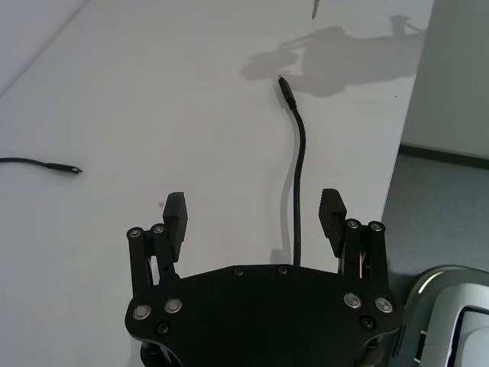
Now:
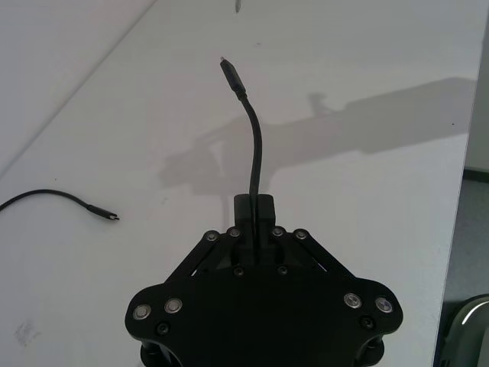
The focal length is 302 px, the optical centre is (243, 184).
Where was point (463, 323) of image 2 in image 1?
[420, 292]
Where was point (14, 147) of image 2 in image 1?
out of view
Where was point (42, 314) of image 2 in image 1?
out of view
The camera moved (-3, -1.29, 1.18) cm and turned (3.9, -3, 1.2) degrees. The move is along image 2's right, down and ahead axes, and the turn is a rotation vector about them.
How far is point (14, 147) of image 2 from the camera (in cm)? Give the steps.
In image 1: out of view, so can't triangulate
Estimated depth ≈ 41.6 cm
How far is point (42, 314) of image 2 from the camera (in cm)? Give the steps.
In image 1: out of view, so can't triangulate
Estimated depth ≈ 26.7 cm
